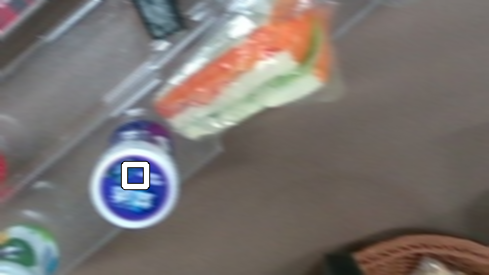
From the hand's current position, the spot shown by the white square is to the left.
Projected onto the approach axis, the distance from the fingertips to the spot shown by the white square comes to 0.217 m.
